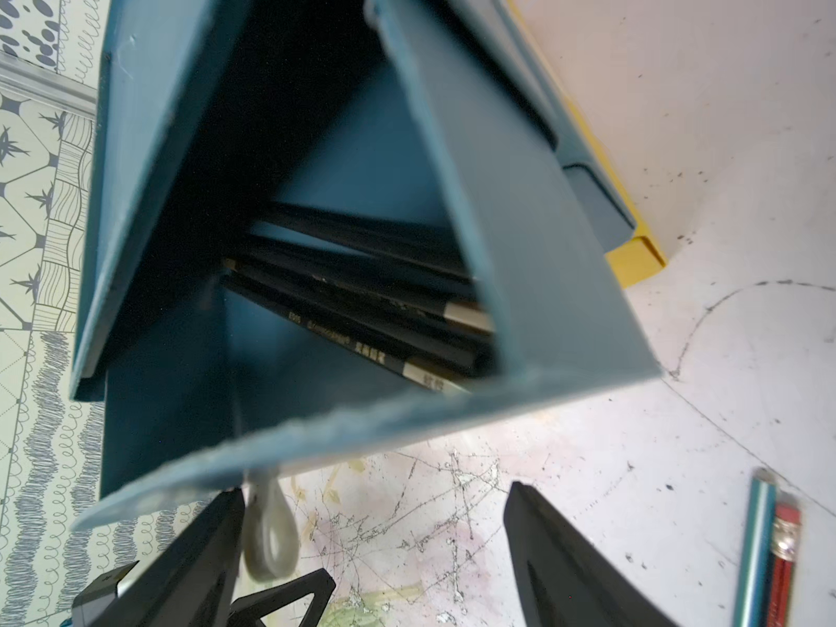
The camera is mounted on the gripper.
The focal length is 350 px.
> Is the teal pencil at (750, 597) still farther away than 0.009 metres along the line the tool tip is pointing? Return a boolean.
True
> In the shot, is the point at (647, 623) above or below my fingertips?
In the shot, the point at (647, 623) is below the fingertips.
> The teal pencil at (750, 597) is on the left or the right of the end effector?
To grasp the teal pencil at (750, 597), the jaws have to slide right.
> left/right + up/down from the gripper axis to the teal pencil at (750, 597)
Aligning the claw with the teal pencil at (750, 597) in the tool frame takes 0.162 metres right and 0.084 metres down.
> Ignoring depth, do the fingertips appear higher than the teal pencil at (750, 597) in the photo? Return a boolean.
True.
